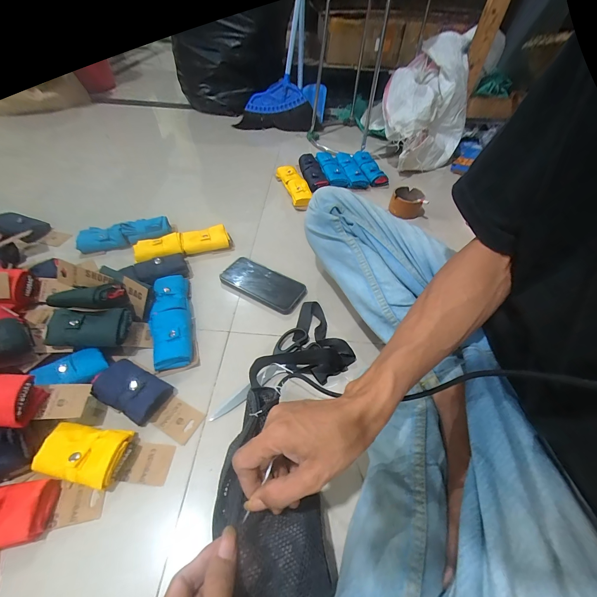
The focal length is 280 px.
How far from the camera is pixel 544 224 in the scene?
0.25 m

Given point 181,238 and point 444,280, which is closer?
point 444,280

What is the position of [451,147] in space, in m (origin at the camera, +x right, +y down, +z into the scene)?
(0.552, -0.545, 1.009)

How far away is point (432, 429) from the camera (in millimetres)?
326

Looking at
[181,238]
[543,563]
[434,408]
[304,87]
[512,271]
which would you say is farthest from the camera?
[304,87]

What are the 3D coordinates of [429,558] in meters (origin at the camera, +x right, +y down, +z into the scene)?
(0.113, 0.226, 0.243)

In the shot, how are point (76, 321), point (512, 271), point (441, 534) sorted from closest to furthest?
1. point (441, 534)
2. point (512, 271)
3. point (76, 321)

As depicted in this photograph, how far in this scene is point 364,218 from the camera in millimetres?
473

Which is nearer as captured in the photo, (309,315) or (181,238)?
(309,315)

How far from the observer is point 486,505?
243 millimetres

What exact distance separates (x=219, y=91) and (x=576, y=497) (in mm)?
1540

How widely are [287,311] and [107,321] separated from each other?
11.56 inches

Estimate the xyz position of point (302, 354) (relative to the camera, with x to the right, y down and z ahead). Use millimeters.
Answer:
(6, 82, 411)

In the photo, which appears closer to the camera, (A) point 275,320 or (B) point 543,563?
(B) point 543,563

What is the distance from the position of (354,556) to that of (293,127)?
130.6cm

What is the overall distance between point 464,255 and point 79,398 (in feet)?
1.70

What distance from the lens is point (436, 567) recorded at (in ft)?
0.80

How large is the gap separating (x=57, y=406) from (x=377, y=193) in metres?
0.89

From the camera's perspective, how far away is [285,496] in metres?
0.22

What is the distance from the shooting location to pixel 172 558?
30.4 centimetres

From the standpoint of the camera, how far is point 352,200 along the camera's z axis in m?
0.49

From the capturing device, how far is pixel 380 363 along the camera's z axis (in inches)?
11.16

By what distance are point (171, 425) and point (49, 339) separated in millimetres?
228
